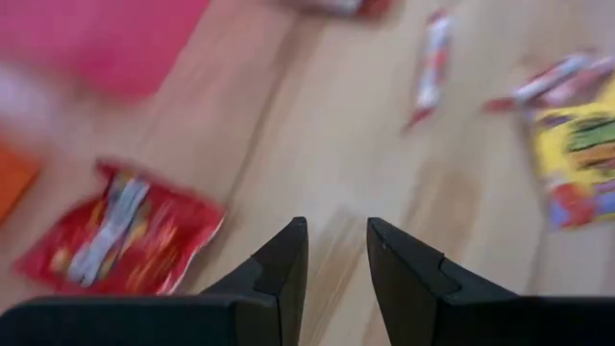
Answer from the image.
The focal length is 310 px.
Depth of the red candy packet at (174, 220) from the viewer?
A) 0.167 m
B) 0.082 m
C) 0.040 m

A)

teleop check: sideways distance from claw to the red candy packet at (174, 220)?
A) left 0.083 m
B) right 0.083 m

A)

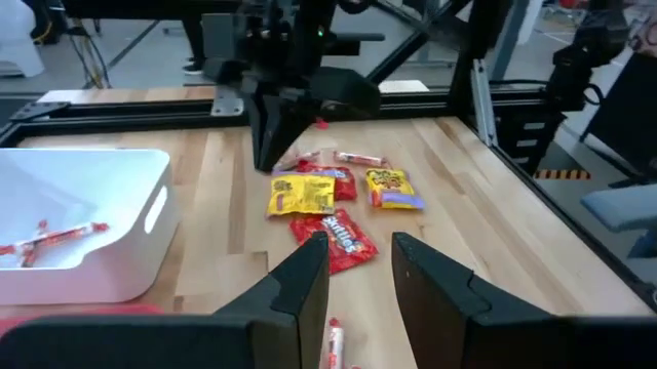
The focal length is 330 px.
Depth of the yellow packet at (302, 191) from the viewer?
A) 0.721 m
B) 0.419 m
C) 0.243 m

B)

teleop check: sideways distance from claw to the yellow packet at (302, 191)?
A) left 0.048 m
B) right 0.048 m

A)

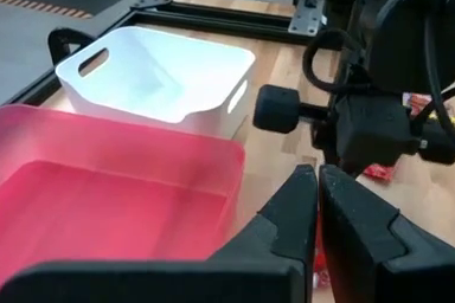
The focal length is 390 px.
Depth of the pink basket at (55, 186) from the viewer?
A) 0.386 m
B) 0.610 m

A)

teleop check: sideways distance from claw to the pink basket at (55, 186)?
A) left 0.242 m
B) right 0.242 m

A)

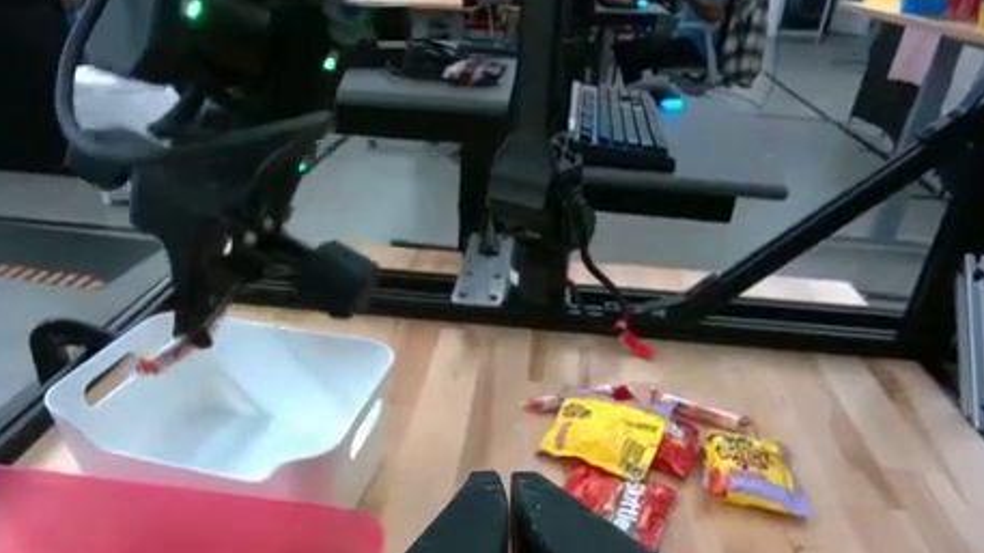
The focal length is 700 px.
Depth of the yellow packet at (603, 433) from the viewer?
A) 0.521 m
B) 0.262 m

A)

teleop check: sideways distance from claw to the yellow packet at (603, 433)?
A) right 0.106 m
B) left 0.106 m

A)

